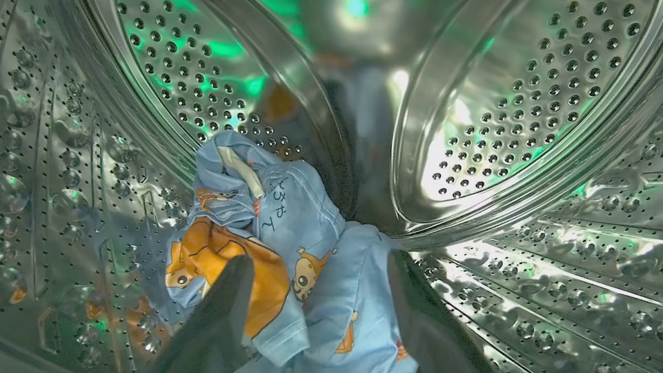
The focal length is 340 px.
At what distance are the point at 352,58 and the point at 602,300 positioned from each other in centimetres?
27.9

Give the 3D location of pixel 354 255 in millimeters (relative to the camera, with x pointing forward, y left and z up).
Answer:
(287, -19, -59)

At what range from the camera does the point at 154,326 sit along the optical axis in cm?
28.5

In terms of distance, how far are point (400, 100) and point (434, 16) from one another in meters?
0.071

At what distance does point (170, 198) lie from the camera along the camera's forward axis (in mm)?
369

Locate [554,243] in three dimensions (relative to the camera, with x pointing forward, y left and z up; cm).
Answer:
(31.2, -20.7, -5.3)

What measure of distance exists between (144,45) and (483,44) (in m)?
0.322

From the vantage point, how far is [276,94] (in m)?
0.332

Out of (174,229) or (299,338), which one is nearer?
(299,338)

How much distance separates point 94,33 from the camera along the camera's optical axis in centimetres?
32.8

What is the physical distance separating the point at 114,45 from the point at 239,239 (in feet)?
0.826

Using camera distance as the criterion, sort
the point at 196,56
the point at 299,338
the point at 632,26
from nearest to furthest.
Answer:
the point at 299,338, the point at 632,26, the point at 196,56

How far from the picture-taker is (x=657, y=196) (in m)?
0.253

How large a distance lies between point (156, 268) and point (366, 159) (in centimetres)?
22.9

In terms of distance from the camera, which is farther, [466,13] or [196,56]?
[196,56]

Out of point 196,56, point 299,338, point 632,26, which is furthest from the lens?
point 196,56

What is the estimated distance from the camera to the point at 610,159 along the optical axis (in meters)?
0.301

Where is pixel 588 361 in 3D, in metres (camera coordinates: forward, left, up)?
(0.238, -0.187, -0.128)

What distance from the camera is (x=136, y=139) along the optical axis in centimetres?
36.0

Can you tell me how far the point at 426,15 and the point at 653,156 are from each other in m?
0.215

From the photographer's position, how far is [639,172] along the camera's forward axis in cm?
27.3

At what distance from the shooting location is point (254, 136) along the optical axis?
0.381 metres

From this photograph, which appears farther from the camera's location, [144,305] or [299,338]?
[144,305]
